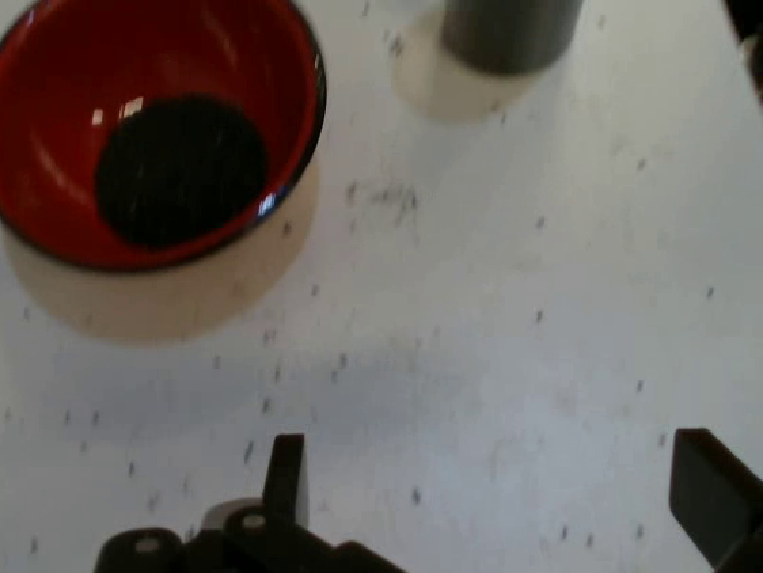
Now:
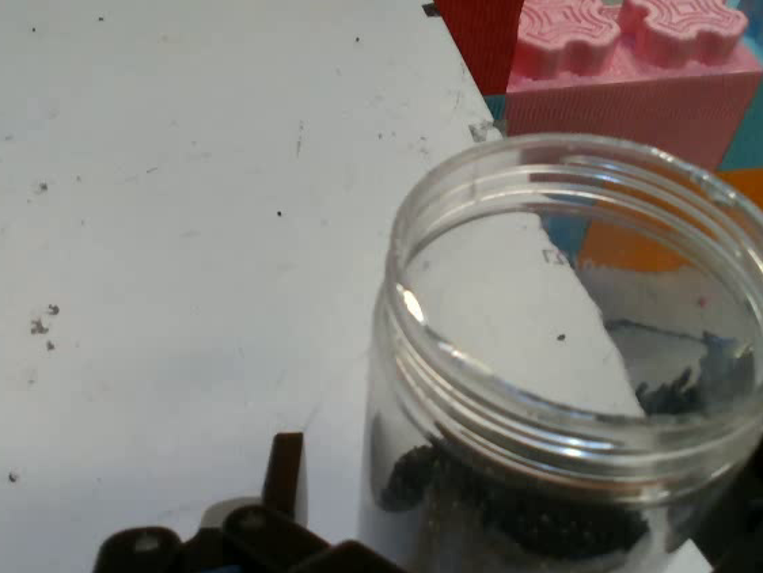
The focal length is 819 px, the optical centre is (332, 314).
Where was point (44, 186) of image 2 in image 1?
out of view
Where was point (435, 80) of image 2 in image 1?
out of view
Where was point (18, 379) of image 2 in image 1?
out of view
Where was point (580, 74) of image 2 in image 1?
out of view
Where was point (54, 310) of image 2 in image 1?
out of view
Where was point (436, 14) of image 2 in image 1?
out of view
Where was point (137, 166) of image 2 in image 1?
out of view
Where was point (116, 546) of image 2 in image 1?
on the gripper
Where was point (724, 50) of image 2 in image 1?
out of view
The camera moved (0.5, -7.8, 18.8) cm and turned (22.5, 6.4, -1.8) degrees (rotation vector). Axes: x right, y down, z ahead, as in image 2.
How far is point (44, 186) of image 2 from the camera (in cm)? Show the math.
Same point in image 1: out of view, so can't triangulate
Estimated depth: about 40.7 cm
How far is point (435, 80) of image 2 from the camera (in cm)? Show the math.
Same point in image 1: out of view, so can't triangulate
Estimated depth: about 47.1 cm
